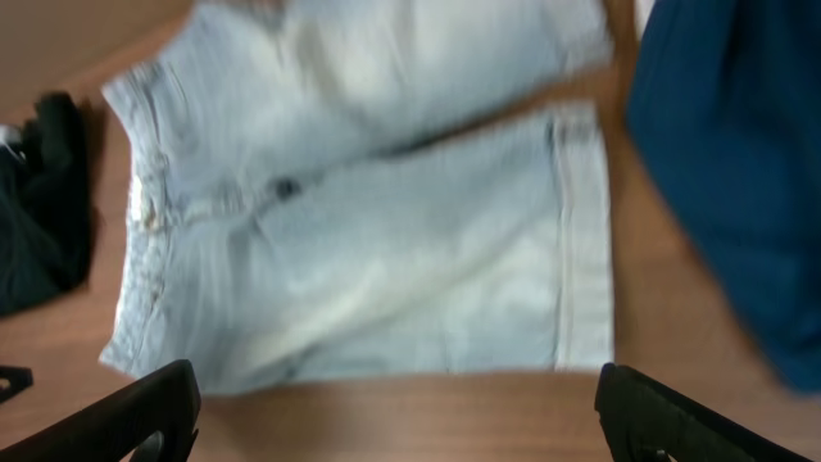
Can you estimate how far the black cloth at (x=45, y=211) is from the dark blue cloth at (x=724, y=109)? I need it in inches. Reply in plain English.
Roughly 26.5 inches in a straight line.
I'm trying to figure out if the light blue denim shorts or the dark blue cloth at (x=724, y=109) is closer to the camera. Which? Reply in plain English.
Going with the dark blue cloth.
